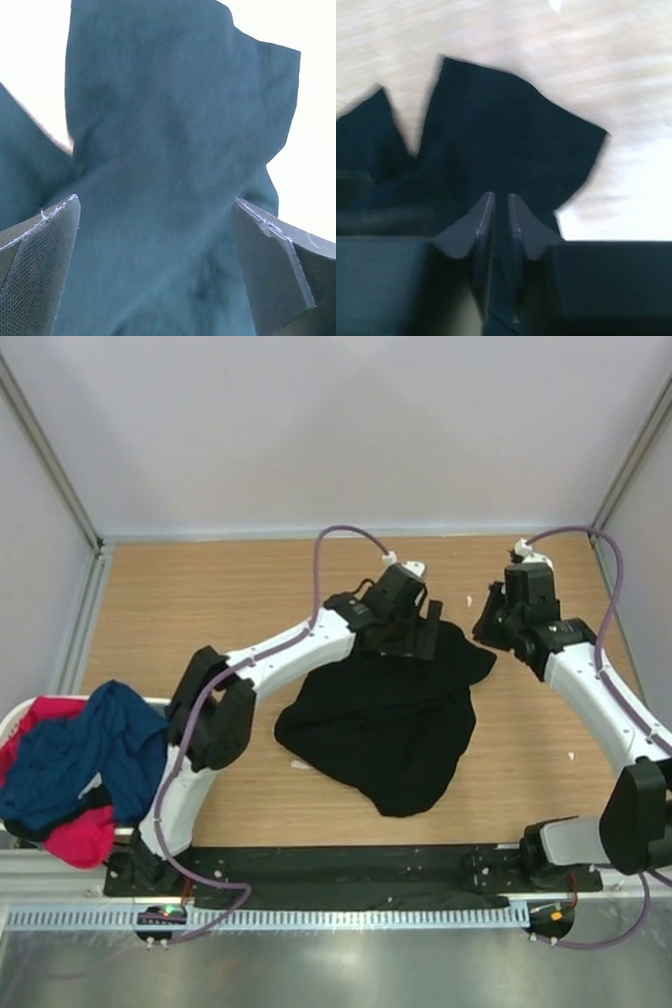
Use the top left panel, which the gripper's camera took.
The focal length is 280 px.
Query: Say the depth of the cloth @ (162,126). No need to be exact. Tell me briefly.
Result: It's about 23 centimetres away.
Query: Could you tell me how far apart the surface at (179,307) and the cloth @ (162,126) really are? No need to be exact. Tell me briefly.
Result: Somewhere around 17 centimetres.
Query: Camera-to-surface at (327,195) range? No need to be exact. Tell me briefly.
Result: Somewhere near 30 centimetres.
Query: From where this photo was taken, how far away is the surface at (10,72)? No need to be exact. Tell me briefly.
Result: Approximately 20 centimetres.
